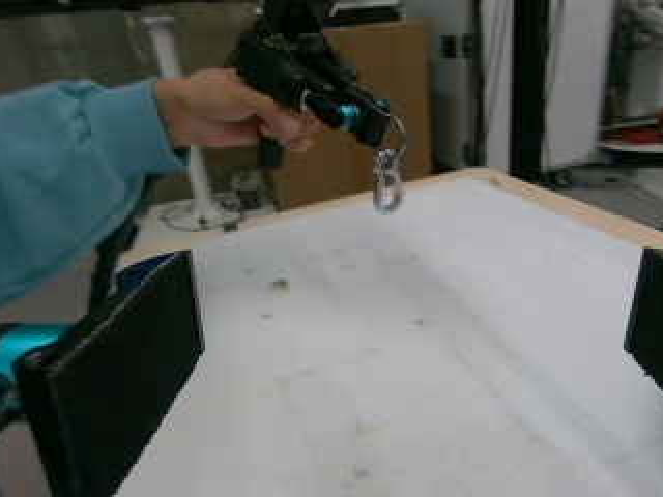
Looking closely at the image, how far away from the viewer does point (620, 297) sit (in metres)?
0.356

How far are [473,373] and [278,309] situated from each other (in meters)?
0.188

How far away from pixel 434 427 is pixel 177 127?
0.976ft

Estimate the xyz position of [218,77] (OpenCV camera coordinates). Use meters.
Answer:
(-0.085, -0.130, 0.348)

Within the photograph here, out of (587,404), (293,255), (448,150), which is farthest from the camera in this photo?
(448,150)

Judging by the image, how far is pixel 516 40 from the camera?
4.064 feet

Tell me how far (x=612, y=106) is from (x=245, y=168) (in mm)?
2264

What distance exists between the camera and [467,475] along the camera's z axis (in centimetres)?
23.7

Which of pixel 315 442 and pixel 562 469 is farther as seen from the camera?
pixel 315 442

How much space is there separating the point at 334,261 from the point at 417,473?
0.271 meters

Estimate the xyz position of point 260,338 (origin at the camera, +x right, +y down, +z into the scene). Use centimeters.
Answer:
(-5.9, 7.5, 38.3)

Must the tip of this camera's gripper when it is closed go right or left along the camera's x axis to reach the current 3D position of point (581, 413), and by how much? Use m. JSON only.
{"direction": "right", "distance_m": 0.134}

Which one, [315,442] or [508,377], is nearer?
[315,442]

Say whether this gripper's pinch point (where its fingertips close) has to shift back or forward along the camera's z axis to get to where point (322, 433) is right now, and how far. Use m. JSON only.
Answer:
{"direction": "forward", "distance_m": 0.169}

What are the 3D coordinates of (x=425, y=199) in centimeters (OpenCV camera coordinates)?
(13.3, -6.8, 62.4)

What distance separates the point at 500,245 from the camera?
1.541 feet

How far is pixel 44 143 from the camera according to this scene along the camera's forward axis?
34.3cm

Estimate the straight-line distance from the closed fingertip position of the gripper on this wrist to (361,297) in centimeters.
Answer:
30.8

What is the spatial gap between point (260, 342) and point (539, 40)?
1.226 m

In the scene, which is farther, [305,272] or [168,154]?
[305,272]

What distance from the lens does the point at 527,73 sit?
1.252 m

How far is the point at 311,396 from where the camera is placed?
31.1cm

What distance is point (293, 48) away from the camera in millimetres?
323

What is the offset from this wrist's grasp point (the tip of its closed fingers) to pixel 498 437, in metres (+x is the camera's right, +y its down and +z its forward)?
(0.080, 0.104, 0.144)

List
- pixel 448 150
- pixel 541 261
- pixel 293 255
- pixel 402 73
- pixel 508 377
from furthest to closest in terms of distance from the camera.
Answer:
1. pixel 448 150
2. pixel 402 73
3. pixel 293 255
4. pixel 541 261
5. pixel 508 377

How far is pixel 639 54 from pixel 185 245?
3.051 meters

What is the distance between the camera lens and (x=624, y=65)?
8.470 feet
